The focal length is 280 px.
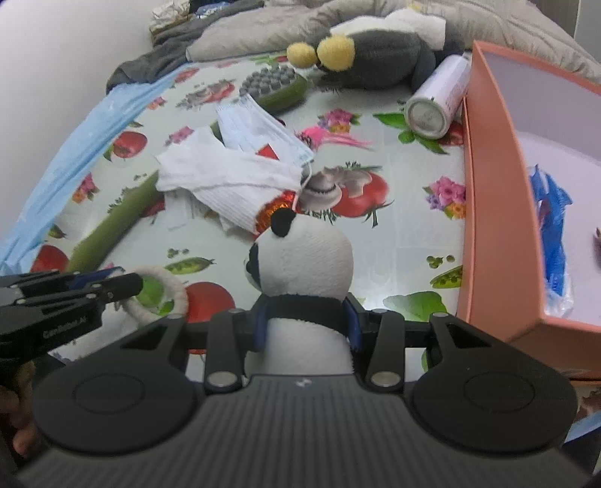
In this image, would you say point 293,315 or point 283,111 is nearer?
point 293,315

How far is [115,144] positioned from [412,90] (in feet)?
1.636

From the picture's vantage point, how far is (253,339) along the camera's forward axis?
0.086 meters

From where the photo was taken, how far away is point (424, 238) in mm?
233

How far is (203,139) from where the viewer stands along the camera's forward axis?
32.4 centimetres

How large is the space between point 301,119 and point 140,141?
291mm

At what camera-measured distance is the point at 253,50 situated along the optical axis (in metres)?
0.549

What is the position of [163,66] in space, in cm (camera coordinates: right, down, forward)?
(-41.1, -48.0, 62.6)

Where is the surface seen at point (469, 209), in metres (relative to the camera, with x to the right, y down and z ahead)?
(0.145, -0.020, 0.216)

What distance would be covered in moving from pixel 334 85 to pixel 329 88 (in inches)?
0.55

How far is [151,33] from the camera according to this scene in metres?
1.305

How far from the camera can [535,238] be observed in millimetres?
88

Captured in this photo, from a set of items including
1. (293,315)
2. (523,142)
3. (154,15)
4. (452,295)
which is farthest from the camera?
(154,15)

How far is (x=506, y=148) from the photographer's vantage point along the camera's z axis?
0.138m

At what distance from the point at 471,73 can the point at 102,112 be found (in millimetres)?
894

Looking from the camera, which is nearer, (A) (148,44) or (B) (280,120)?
(B) (280,120)

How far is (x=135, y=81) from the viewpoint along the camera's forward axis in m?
0.657

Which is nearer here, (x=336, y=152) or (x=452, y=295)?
(x=452, y=295)

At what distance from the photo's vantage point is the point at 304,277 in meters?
0.115

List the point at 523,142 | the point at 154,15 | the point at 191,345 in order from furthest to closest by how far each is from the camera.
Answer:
1. the point at 154,15
2. the point at 523,142
3. the point at 191,345

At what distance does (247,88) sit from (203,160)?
154 millimetres

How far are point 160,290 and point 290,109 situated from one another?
304 mm

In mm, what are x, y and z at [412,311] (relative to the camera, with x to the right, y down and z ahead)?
(82, 61, 197)
